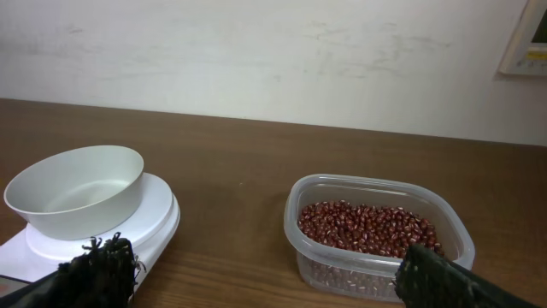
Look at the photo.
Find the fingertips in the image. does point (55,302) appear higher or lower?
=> lower
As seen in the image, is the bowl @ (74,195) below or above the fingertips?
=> above
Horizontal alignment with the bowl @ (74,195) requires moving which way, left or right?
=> left
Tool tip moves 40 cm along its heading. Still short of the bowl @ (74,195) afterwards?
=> no
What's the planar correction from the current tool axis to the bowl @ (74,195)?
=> left by 22.7 cm, then down by 10.4 cm
